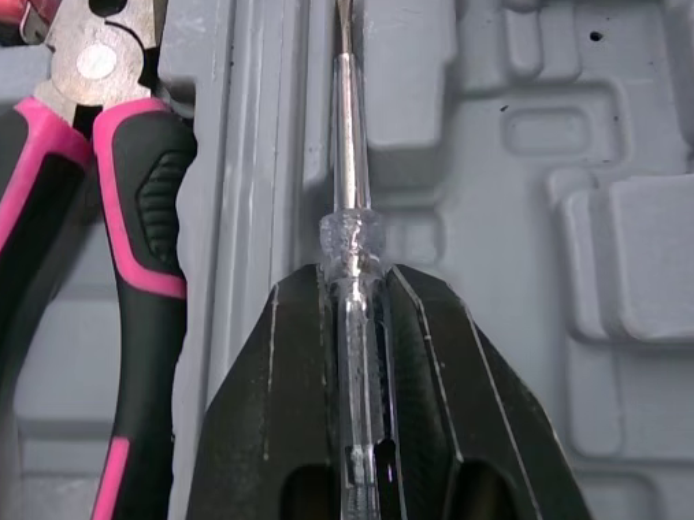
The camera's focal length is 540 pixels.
The camera sees the spot at (307, 285) at a depth of nine centimetres.
The spot at (92, 400) lies at roughly twelve centimetres from the camera.
The scene depth at the spot at (162, 361) is ten centimetres.
